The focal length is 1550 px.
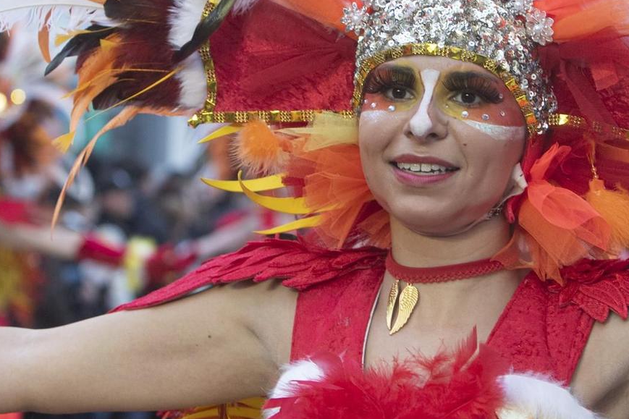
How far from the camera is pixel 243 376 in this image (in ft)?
9.74

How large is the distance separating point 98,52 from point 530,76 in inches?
34.9

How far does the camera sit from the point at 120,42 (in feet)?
10.00

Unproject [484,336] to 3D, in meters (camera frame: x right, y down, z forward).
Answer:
(0.30, 0.23, 2.76)

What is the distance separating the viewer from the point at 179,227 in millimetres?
12398

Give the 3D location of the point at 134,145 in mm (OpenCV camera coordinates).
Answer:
(-2353, -845, 20613)

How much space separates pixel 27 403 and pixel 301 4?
90 centimetres

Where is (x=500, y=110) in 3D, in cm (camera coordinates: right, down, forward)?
(32, -17, 270)

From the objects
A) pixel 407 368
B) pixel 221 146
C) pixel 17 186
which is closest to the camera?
pixel 407 368

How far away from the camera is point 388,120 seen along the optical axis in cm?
270

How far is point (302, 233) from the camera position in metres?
3.18

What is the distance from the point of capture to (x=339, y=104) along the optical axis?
295cm

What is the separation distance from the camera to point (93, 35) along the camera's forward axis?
3.06 m

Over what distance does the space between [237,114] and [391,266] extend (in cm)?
42

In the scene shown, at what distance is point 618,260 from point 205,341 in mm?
786

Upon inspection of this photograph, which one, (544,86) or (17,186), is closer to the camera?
(544,86)

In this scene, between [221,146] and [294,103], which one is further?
[221,146]

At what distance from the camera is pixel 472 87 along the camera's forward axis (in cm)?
268

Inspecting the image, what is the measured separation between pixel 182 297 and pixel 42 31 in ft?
2.02

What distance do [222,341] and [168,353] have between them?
0.10 m

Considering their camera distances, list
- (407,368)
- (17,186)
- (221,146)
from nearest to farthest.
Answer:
1. (407,368)
2. (221,146)
3. (17,186)

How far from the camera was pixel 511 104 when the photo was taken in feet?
8.89
